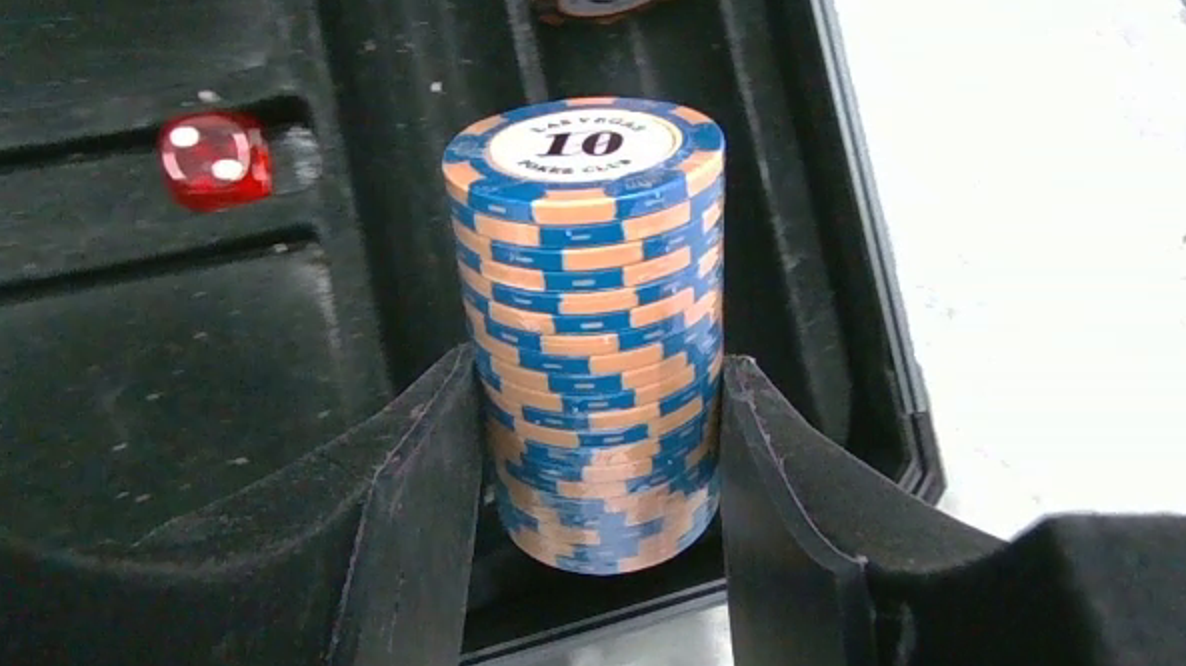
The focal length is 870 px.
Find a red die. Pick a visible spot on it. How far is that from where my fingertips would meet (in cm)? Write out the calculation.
Where the fingertips would meet: at (601, 373), depth ~ 14.9 cm
Red die: at (217, 167), depth ~ 17.8 cm
Forward = object depth - fingertip depth = 17.8 - 14.9 = 2.9 cm
Right of the fingertips ~ -8.0 cm
Down from the fingertips ~ -3.9 cm
Straight-line distance = sqrt(forward**2 + right**2 + down**2) = sqrt(2.9**2 + (-8.0)**2 + (-3.9)**2) = 9.4 cm
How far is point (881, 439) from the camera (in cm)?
18.3
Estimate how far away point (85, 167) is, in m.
0.187
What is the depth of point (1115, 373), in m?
0.247
